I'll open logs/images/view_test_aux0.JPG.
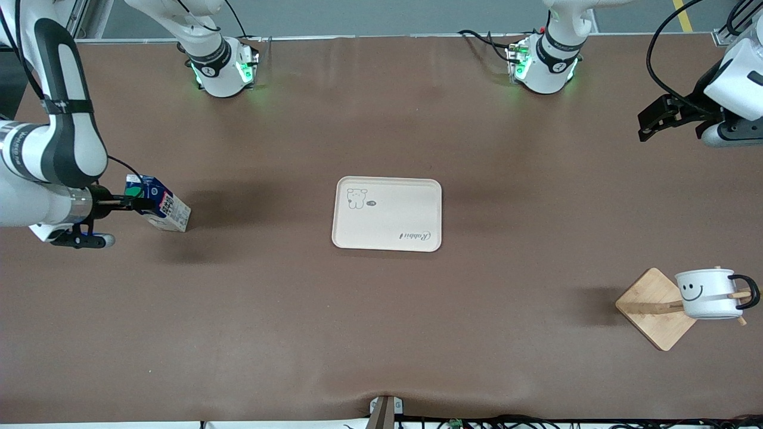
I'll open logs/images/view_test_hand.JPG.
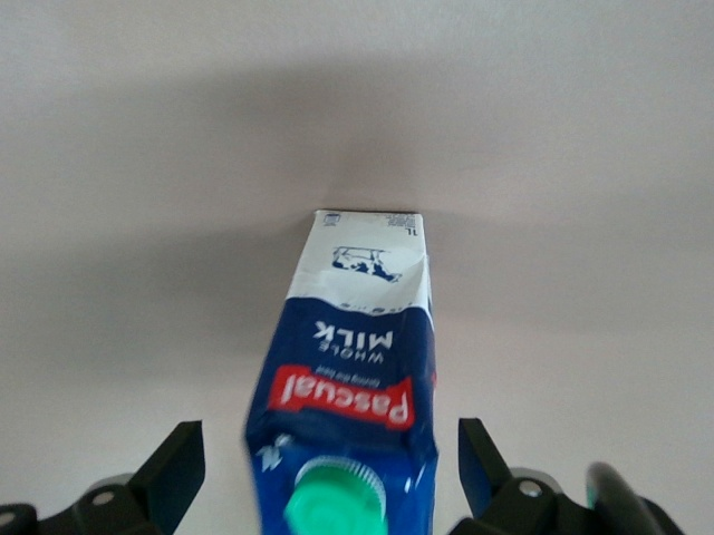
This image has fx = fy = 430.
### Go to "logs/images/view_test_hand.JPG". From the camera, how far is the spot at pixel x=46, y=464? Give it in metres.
0.469 meters

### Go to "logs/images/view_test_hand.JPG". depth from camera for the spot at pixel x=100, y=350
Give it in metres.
0.386 meters

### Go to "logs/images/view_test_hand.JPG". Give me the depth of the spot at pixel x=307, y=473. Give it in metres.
0.149 meters

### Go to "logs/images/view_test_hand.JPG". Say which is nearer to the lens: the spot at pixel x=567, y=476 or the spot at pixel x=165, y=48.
The spot at pixel x=165, y=48

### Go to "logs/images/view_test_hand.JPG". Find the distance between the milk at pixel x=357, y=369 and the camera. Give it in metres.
0.180 meters

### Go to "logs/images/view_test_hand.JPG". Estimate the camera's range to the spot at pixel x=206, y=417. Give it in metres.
0.422 meters

